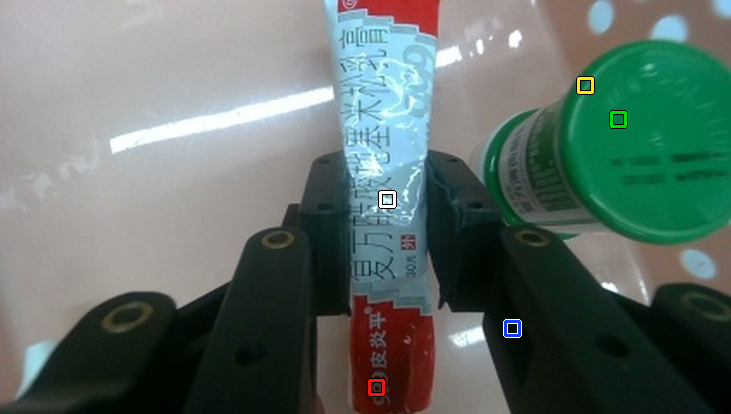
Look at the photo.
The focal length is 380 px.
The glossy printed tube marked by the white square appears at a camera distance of 94 millimetres.
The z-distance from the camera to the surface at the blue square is 70 millimetres.
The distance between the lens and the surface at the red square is 87 millimetres.
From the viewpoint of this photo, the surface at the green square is 70 millimetres away.
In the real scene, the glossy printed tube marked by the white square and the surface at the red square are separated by 45 millimetres, point to point.
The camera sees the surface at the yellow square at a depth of 70 millimetres.
